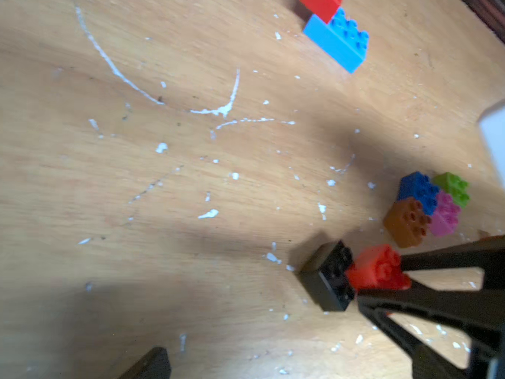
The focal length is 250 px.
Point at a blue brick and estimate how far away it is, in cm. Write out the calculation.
Position in the image: (339, 38)
Endpoints: (317, 16), (365, 57)
Apparent span = sqrt((365 - 317)^2 + (57 - 16)^2) = 63 px
True span: about 5.8 cm
Distance from the camera = focal length * true span / apparent span = 250 * 5.8 / 63 = 23.0 cm
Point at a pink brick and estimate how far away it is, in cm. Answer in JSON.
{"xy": [443, 225], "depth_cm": 25.5}
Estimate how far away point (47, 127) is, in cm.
12.3
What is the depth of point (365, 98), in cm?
26.3
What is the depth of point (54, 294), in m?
0.111
